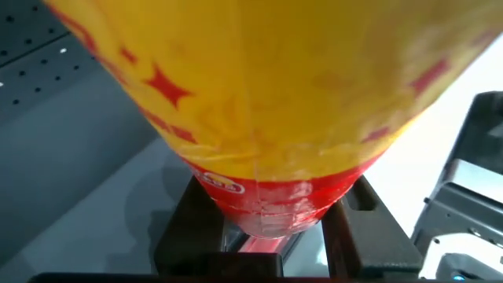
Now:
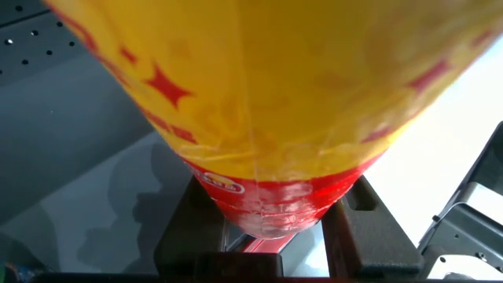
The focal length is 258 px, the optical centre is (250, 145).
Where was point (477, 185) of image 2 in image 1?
[460, 161]
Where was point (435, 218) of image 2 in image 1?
[426, 200]
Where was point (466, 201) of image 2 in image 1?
[452, 179]
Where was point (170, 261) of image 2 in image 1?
on the gripper
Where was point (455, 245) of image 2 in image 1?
[447, 224]
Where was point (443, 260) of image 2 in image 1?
[437, 241]
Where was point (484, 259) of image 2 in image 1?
[477, 233]
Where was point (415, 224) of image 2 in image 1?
[407, 210]
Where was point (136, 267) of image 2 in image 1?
out of view
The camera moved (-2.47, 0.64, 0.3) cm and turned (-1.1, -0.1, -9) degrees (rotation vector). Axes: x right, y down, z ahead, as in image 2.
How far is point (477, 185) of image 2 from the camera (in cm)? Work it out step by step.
In image 1: (460, 161)
Lens distortion: small
With the camera's turn undone = (460, 161) rotated by (1.1, 0.1, 9) degrees = (456, 189)
Parallax in x = 456 - 477 = -21 px
Pixels from centre = 456 - 250 = 206 px
Depth = (focal length × move right - pixels from centre × move ahead) / parallax = (258 × (-2.47) - 206 × 0.3) / (-21) = (-637.26 - 61.8) / (-21) = -699.06 / (-21) = 33.3 cm
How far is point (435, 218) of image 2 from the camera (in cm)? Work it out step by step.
In image 1: (426, 200)
Lens distortion: small
With the camera's turn undone = (426, 200) rotated by (1.1, 0.1, 9) degrees = (415, 222)
Parallax in x = 415 - 435 = -20 px
Pixels from centre = 415 - 250 = 165 px
Depth = (focal length × move right - pixels from centre × move ahead) / parallax = (258 × (-2.47) - 165 × 0.3) / (-20) = (-637.26 - 49.5) / (-20) = -686.76 / (-20) = 34.3 cm
